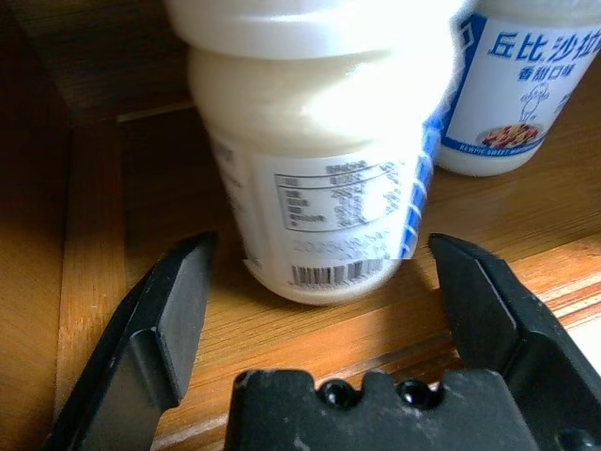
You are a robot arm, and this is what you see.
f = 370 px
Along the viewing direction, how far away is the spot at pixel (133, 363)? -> 6.7 centimetres.
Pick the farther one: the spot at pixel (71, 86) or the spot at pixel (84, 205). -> The spot at pixel (71, 86).
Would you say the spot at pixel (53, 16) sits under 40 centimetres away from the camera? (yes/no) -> Yes.
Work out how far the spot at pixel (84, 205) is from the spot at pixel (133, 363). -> 10.9 centimetres.
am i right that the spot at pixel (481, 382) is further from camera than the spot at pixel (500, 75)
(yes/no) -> No.
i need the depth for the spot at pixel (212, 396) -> 10.0 centimetres.
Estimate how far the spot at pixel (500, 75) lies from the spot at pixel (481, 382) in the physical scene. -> 10.3 centimetres.
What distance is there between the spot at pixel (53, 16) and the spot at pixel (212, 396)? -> 17.3 centimetres.
